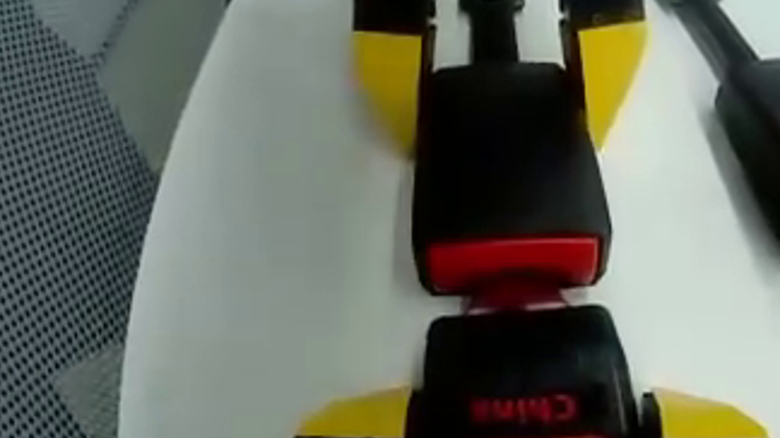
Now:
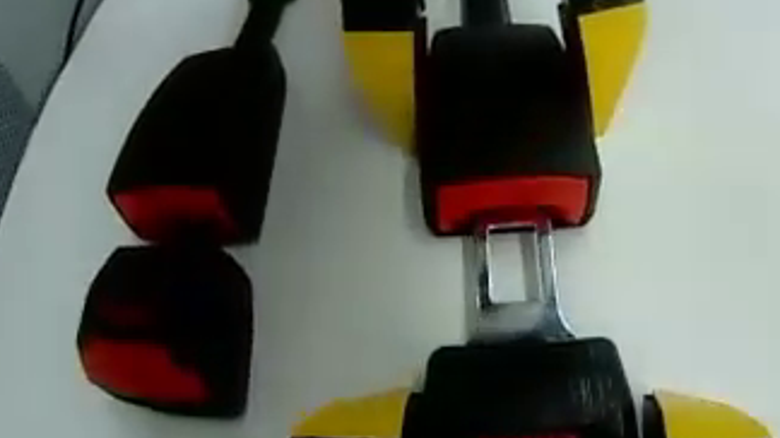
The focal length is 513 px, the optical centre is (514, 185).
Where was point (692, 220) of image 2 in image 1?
out of view
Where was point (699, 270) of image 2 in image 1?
out of view
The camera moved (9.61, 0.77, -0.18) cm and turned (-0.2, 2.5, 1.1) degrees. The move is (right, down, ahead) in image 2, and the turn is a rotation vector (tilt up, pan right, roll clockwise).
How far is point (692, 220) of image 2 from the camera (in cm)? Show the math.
In image 1: out of view, so can't triangulate
Estimated depth ≈ 16.9 cm
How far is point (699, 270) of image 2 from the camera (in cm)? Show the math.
In image 1: out of view, so can't triangulate
Estimated depth ≈ 15.8 cm
